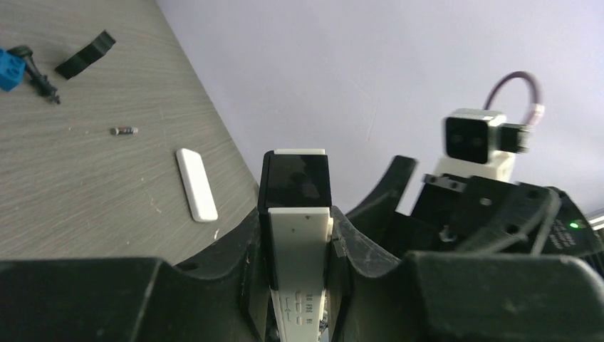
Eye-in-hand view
depth at point column 85, row 95 (cm): 41.0
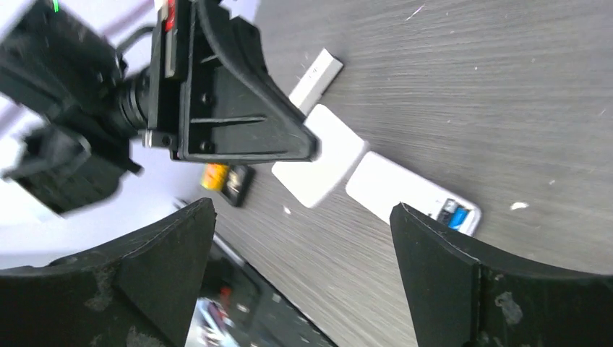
depth at point column 185, row 228 (cm): 11.3
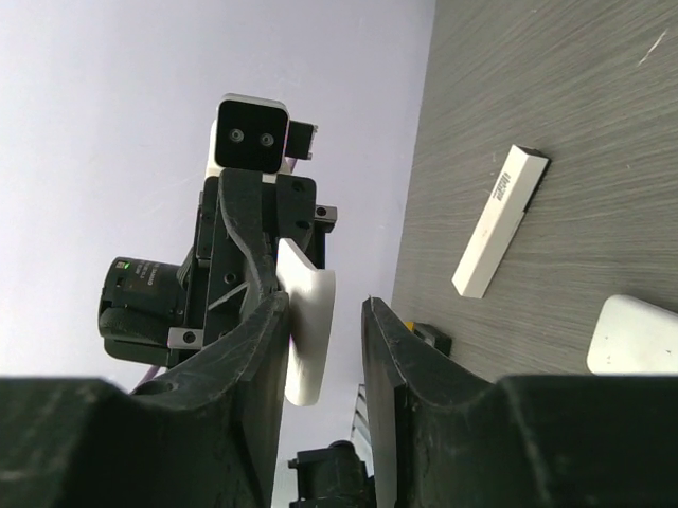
depth at point column 197, row 328 (cm): 25.4
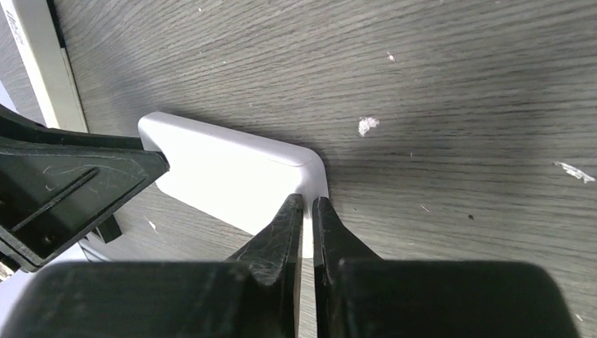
depth at point column 593, row 273 (cm): 10.0
